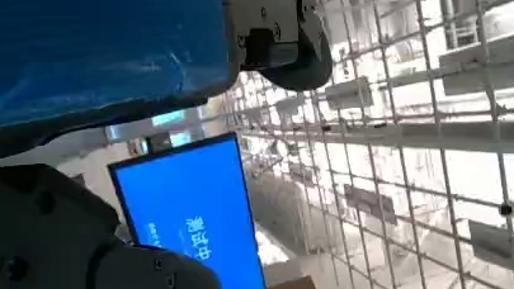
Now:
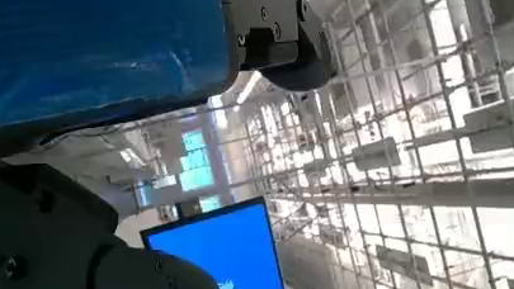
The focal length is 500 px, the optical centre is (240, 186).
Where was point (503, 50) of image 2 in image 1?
out of view
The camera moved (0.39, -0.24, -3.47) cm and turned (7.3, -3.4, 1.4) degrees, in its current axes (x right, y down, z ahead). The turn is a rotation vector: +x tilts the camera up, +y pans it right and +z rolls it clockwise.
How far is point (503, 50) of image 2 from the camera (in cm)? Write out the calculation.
Match in image 1: out of view, so can't triangulate
Estimated depth ≈ 321.0 cm
